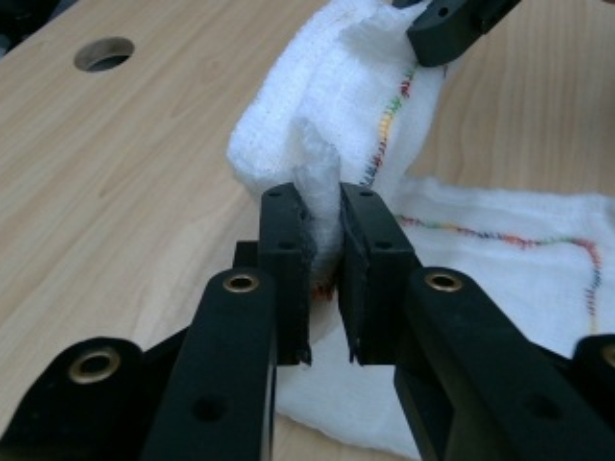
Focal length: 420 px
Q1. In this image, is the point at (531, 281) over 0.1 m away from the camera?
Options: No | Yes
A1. Yes

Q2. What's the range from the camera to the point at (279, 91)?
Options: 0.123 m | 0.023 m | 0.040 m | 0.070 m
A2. 0.123 m

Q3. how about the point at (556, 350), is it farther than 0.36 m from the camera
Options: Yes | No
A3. No

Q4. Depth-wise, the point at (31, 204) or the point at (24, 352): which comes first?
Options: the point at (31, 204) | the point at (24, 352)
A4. the point at (24, 352)

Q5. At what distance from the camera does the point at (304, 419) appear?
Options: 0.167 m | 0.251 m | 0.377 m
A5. 0.167 m

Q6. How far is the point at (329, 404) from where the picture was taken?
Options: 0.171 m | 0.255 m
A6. 0.171 m

